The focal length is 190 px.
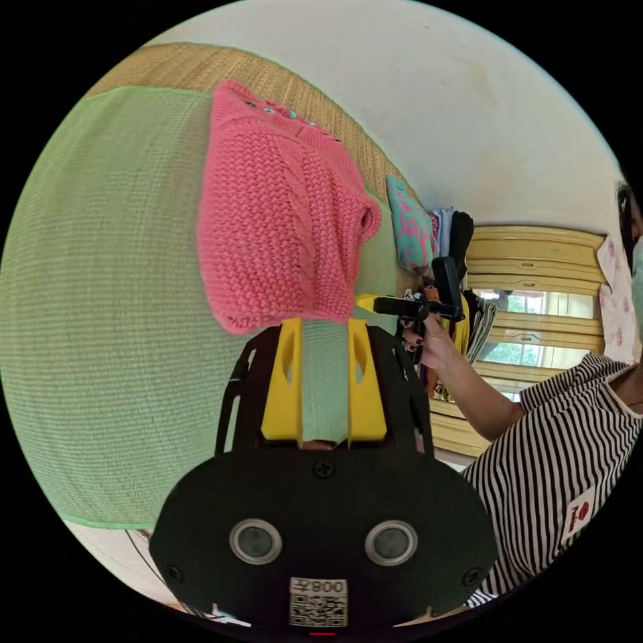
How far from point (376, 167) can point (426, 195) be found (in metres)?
0.55

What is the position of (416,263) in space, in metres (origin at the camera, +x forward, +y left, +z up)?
(0.557, -0.306, 0.216)

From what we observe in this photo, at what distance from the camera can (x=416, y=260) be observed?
55.3 centimetres

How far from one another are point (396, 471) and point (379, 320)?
0.42 m

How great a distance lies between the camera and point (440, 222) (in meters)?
0.74

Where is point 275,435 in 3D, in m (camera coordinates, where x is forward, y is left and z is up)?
(0.063, 0.018, -0.040)

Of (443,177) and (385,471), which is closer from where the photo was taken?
(385,471)

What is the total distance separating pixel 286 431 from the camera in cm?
6.4

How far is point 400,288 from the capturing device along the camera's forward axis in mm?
583

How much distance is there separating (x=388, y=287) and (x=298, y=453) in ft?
1.73

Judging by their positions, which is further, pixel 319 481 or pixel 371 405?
pixel 371 405

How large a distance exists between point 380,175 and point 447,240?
20.53 inches

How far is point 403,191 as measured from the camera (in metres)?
0.53

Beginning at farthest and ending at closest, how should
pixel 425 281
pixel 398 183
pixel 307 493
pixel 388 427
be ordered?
pixel 425 281 > pixel 398 183 > pixel 388 427 > pixel 307 493

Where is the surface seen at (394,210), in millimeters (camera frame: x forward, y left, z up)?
(523, -233, 389)

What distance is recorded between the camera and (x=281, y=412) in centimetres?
7.1

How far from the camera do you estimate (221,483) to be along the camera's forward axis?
40 mm

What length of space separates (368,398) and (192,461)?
0.25 meters

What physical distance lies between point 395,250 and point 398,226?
0.270ft

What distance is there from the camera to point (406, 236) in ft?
1.75

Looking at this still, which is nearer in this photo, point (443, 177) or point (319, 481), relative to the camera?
point (319, 481)

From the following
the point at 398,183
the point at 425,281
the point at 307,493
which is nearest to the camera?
the point at 307,493

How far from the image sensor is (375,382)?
81 mm
